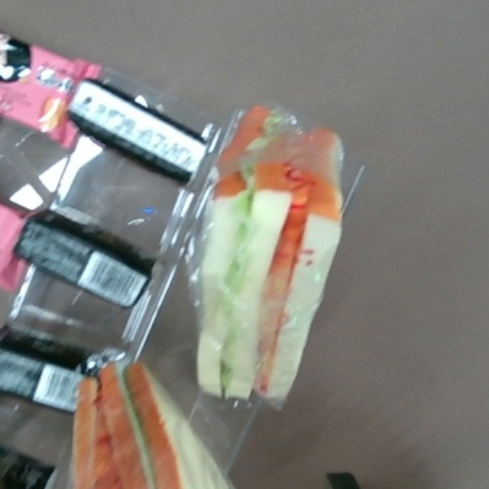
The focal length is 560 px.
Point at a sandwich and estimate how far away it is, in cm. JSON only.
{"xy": [258, 277], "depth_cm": 21.4}
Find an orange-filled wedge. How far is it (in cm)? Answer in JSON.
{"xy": [146, 488], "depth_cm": 22.5}
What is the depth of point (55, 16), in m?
0.416
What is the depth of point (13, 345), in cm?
31.1
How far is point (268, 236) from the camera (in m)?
0.198
